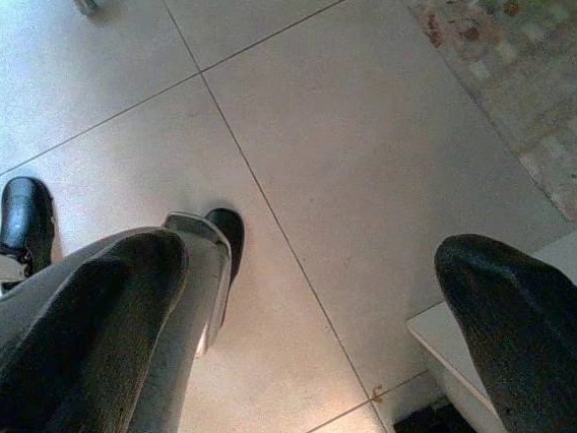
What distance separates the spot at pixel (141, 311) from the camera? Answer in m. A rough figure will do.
0.08 meters
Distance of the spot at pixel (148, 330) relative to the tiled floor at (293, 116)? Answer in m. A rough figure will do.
0.56 meters
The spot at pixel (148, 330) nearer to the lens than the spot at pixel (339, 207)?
Yes
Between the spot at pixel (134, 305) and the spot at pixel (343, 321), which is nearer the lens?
The spot at pixel (134, 305)
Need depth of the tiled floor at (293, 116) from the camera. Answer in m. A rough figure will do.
0.61 meters
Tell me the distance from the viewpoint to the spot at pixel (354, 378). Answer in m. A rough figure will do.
0.65 meters
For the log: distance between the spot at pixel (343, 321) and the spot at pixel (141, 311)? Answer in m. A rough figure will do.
0.59 meters
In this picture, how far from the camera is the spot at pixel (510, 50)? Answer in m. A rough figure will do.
0.62 meters
